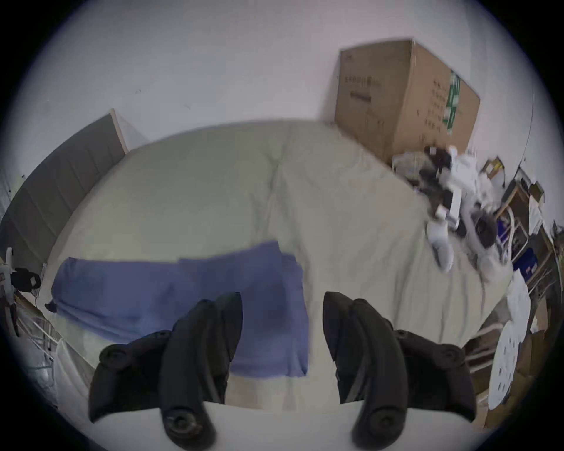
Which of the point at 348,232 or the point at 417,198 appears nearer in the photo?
the point at 348,232

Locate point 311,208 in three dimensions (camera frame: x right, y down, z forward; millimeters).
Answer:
(61, -37, 341)

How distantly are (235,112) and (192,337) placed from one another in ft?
3.584

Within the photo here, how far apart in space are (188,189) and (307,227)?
31.9cm

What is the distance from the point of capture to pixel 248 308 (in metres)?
0.208

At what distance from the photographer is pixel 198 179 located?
0.417 meters

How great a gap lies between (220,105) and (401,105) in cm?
92.8

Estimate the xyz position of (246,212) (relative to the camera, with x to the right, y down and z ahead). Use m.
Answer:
(-0.071, -0.027, 0.330)

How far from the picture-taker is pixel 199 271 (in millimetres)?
242

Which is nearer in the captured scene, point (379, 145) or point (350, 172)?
point (350, 172)

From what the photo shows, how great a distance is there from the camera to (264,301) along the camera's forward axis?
21.5 centimetres

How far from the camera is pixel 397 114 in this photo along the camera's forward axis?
0.391 metres

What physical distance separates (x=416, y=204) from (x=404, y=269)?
24.1cm

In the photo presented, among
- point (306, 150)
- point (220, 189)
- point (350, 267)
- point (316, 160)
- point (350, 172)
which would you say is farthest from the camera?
point (306, 150)

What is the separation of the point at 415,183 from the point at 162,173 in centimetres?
85.8

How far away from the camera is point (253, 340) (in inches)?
7.05

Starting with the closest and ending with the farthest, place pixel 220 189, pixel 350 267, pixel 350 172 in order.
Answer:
pixel 350 267 < pixel 220 189 < pixel 350 172

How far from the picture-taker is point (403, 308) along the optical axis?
0.646ft

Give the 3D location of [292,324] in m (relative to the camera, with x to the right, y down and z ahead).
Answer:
(0.014, 0.129, 0.194)

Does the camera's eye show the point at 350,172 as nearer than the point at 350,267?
No

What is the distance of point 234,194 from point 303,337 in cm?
31.7

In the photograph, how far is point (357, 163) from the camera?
0.491 metres

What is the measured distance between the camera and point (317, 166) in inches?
18.06
